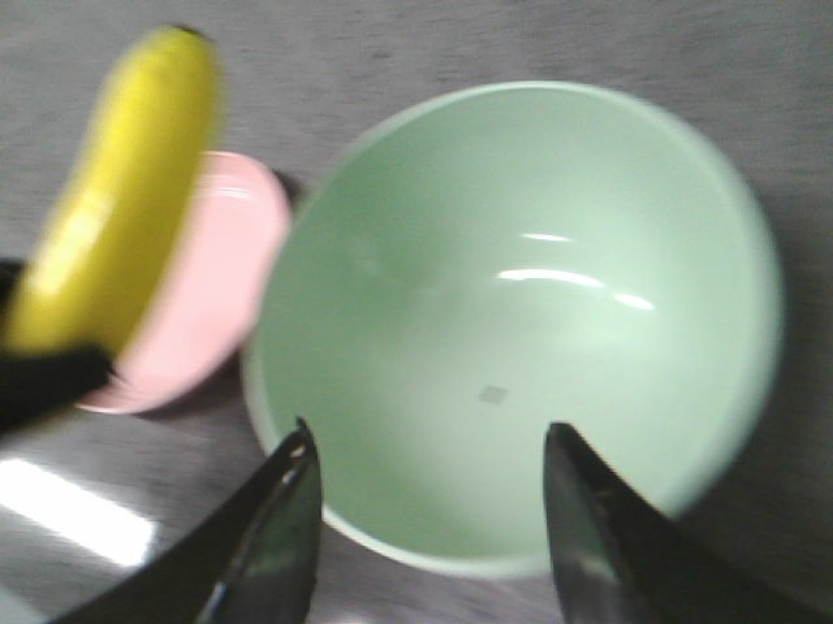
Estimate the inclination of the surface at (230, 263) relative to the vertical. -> Around 87 degrees
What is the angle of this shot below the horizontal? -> Around 52 degrees
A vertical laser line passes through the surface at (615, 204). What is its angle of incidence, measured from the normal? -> Around 66 degrees
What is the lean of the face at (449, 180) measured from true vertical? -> Around 18 degrees
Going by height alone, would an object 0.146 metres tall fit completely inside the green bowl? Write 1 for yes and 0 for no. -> 0
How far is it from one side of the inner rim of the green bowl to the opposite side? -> Around 0.187 metres
